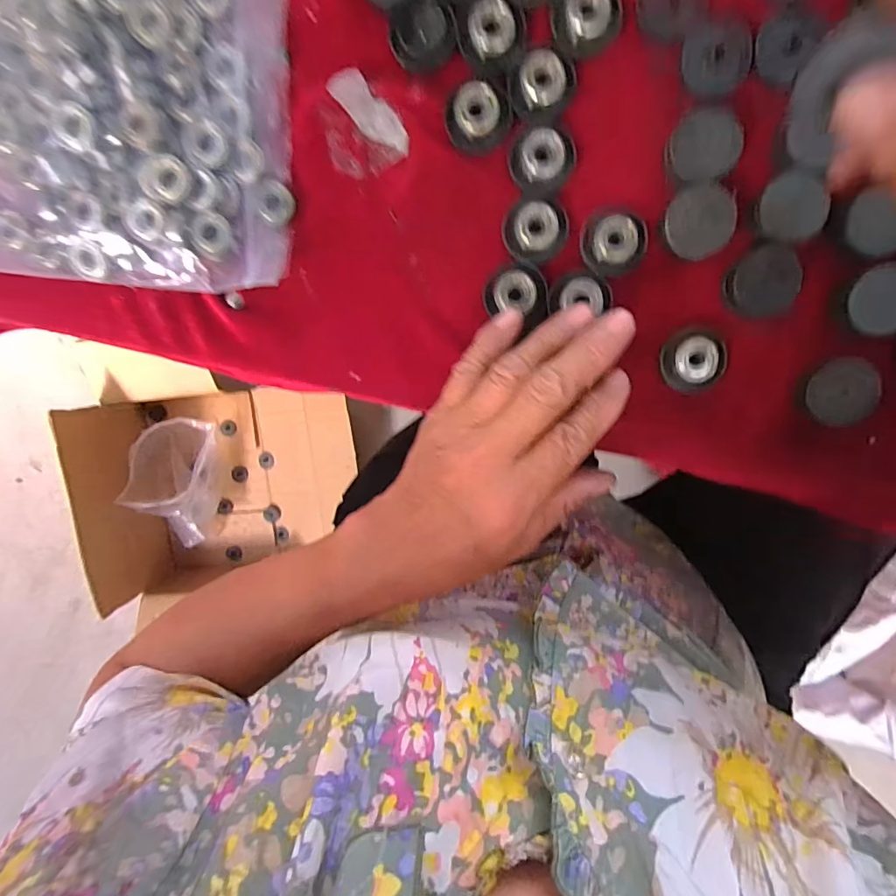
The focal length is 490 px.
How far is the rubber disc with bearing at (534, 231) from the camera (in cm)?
25.1
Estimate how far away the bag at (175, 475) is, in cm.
96.2
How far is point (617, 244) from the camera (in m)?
0.247
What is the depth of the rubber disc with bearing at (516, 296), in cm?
25.8
